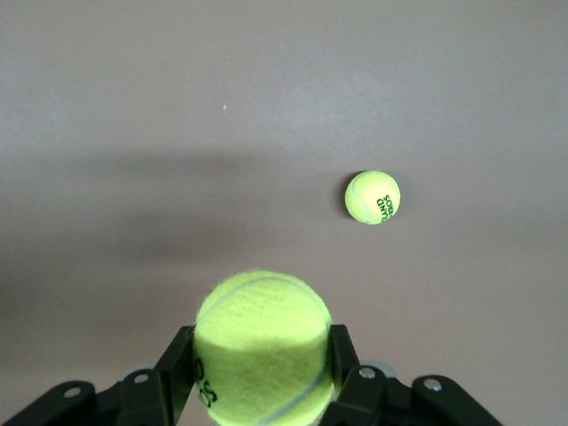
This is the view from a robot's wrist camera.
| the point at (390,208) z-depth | 41 centimeters |
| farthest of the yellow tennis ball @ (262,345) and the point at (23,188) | the point at (23,188) |
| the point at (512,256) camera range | 50 centimeters |
